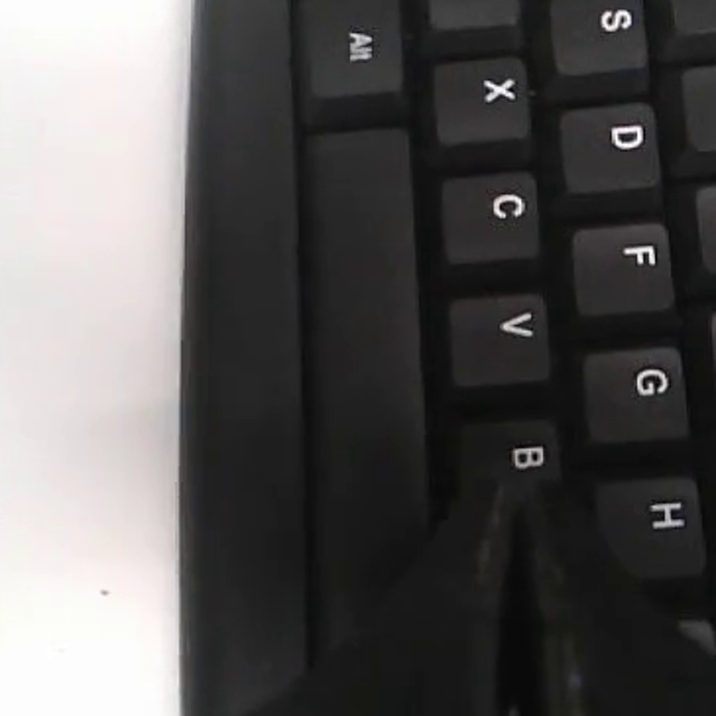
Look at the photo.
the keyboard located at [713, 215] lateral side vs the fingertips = Right.
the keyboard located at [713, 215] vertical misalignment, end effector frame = 1.6 in up.
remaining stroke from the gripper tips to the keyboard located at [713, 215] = 1.6 in.
